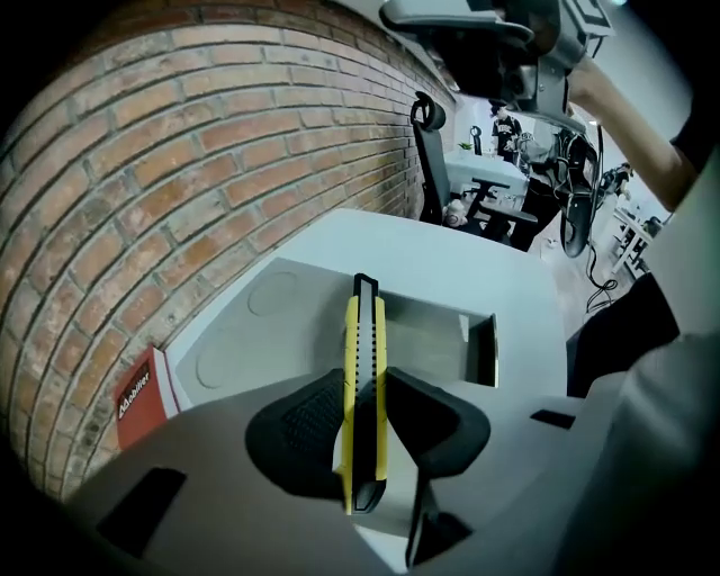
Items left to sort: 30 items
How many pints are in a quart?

Two pints.

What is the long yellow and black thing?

A utility knife.

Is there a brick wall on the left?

Yes, a brick wall is on the left.

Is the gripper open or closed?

It is closed around an object.

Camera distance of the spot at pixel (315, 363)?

Looks like 6 inches.

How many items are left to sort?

30 items.

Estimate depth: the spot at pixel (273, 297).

I'd say 8 inches.

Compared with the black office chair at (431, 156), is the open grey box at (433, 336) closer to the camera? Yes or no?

yes

